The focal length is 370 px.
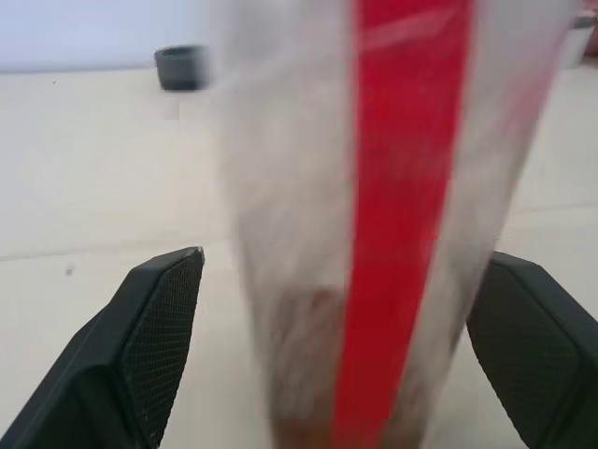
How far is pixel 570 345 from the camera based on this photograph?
61 millimetres

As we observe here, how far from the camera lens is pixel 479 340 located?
0.270ft

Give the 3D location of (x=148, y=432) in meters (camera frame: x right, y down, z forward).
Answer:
(-0.027, 0.036, 0.065)

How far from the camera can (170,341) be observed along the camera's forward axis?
0.246ft

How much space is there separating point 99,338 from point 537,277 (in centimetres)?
8.4

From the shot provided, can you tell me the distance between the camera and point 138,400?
0.062m

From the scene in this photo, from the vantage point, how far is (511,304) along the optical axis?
7.4 cm

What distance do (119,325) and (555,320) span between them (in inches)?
3.01

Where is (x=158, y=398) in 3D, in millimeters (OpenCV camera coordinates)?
(-26, 32, 69)

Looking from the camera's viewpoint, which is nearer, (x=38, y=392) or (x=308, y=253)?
(x=38, y=392)

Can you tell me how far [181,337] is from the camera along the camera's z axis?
81 millimetres

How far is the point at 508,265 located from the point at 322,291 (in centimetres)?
4.0

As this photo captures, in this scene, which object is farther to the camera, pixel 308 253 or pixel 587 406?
pixel 308 253

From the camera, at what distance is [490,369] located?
0.079 m

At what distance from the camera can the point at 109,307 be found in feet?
0.220

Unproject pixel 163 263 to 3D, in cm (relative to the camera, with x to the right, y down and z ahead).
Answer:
(-3.0, 0.8, 8.0)

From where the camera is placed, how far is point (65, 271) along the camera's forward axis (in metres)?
0.173

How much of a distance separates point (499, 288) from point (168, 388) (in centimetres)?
7.2

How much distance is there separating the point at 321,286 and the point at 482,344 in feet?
0.124
